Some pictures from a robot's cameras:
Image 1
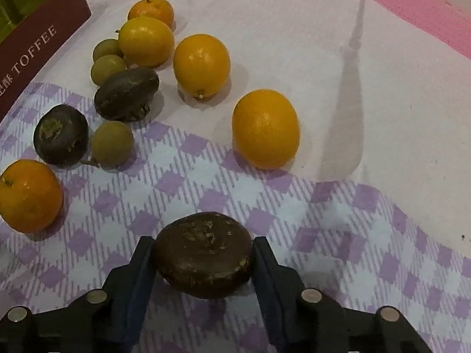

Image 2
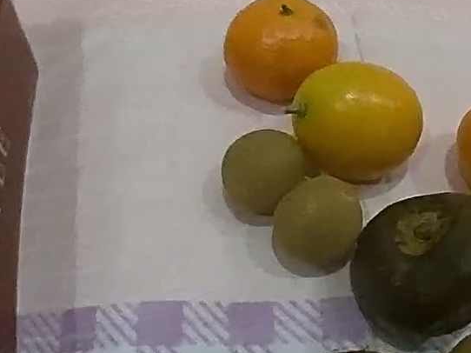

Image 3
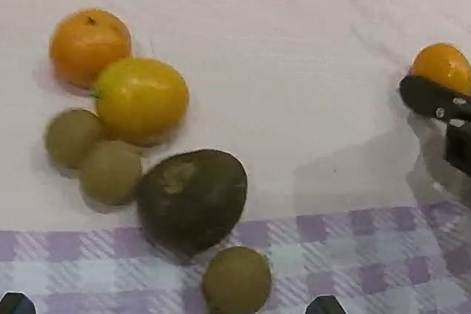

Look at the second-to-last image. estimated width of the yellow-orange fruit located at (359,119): 1.5 inches
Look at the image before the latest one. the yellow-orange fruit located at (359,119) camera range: 5.7 inches
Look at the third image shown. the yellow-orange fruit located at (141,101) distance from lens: 6.9 inches
